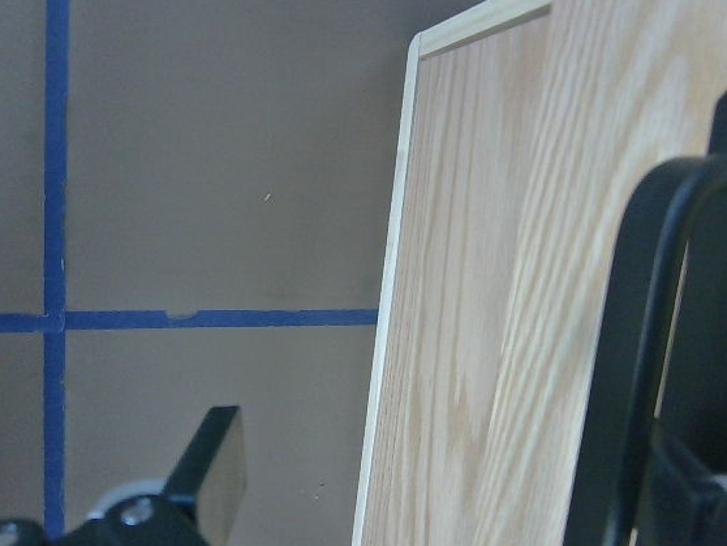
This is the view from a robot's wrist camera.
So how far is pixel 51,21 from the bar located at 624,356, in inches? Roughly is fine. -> 12 in.
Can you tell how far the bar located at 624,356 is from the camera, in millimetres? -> 125 mm.
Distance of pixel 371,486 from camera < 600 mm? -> Yes.
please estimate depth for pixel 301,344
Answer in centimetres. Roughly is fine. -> 36 cm.
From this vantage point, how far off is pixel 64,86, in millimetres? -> 299 mm.
